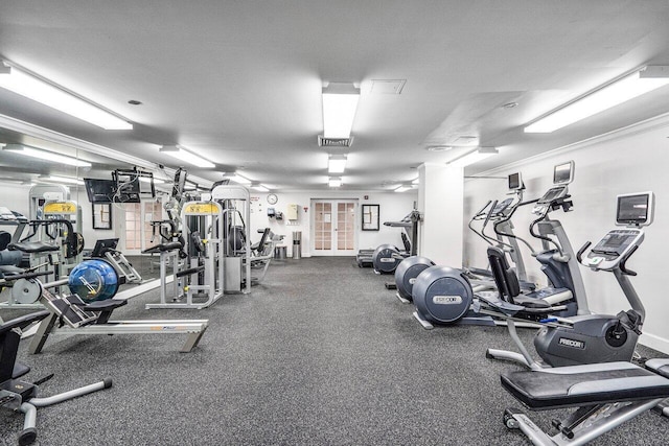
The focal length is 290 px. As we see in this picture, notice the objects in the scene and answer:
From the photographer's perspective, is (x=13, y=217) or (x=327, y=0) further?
(x=13, y=217)

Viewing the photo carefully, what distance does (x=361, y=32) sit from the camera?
5.86ft

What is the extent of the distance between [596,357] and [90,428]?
12.5 ft

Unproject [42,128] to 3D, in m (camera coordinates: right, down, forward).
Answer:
(-3.65, -1.17, 3.65)

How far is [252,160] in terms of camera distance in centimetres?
563

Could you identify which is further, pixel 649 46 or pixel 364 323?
pixel 364 323

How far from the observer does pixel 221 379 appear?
98.8 inches

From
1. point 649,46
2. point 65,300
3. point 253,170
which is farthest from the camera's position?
point 253,170

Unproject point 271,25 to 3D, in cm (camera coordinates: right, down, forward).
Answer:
(-37, -117, 173)

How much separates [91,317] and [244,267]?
4272 mm

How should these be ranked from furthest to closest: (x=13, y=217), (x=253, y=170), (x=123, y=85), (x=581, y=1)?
(x=253, y=170) > (x=13, y=217) > (x=123, y=85) > (x=581, y=1)

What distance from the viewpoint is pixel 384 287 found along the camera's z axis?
19.6 ft

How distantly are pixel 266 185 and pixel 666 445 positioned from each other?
360 inches

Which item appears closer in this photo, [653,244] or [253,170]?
[653,244]

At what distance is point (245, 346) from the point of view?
10.5ft

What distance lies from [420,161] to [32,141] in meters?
5.86

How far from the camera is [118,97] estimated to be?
2.77 metres

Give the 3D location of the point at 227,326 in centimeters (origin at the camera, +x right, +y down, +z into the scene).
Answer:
(-139, 135, 380)

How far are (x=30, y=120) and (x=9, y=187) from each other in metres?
1.10

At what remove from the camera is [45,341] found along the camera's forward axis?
3.02m

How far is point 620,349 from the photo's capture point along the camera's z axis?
2422mm

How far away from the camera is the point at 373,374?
2.60 meters

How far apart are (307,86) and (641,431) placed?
343 cm
